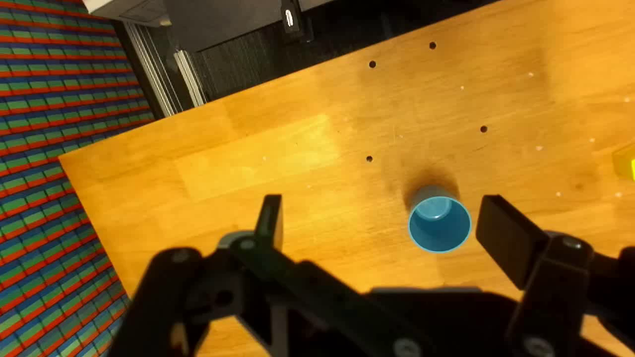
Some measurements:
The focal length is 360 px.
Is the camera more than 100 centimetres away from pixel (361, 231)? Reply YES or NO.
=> NO
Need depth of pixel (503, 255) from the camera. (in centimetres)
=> Around 14.0 centimetres.
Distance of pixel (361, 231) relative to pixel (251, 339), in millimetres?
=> roughly 322 millimetres
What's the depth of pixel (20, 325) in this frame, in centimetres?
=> Pixel (20, 325) sits about 63.0 centimetres away.
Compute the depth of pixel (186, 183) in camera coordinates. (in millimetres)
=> 645 millimetres.
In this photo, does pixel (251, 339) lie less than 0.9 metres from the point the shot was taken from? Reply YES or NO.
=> YES
